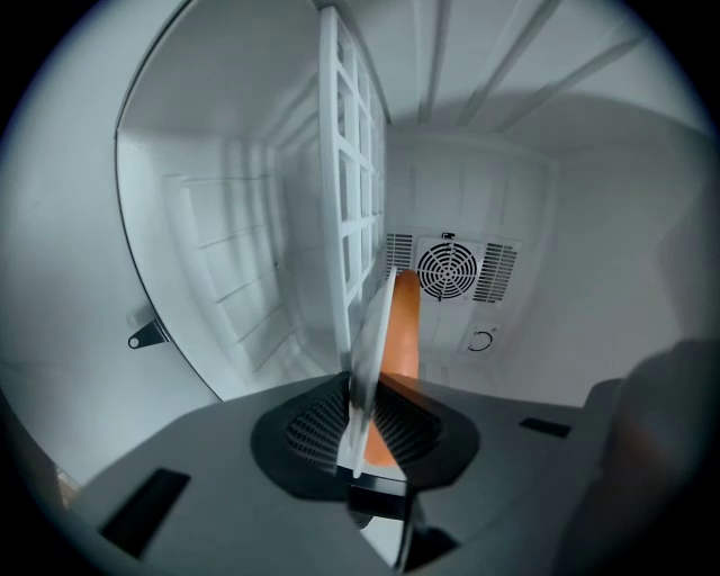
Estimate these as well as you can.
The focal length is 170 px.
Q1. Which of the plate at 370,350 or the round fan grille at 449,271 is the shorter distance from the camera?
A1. The plate.

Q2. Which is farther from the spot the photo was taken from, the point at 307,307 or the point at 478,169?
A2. My answer is the point at 307,307.

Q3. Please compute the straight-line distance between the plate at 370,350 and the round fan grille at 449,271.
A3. Roughly 170 millimeters.

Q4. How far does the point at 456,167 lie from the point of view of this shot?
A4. It's 161 millimeters away.

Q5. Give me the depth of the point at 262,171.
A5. About 185 millimeters from the camera.

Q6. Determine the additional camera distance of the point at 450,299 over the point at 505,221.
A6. Looks like 68 millimeters.

